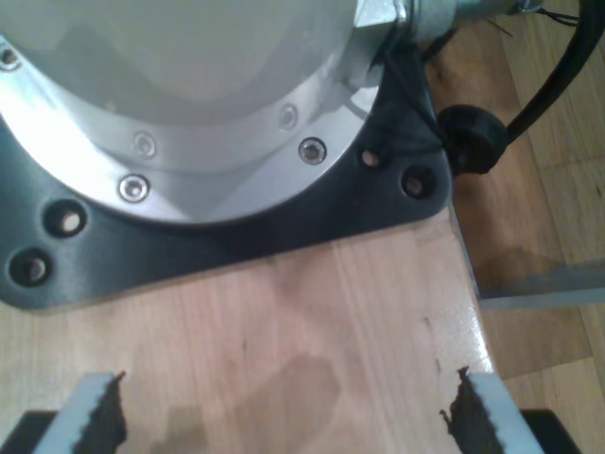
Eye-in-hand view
Between the surface at [478, 126] and the round metal flange at [190, 113], the one closer to the camera is the round metal flange at [190, 113].
In the depth comparison of the surface at [532, 151] and the surface at [380, 310], the closer one is the surface at [380, 310].
As for the surface at [188, 326] and the surface at [368, 38], the farther away is the surface at [188, 326].
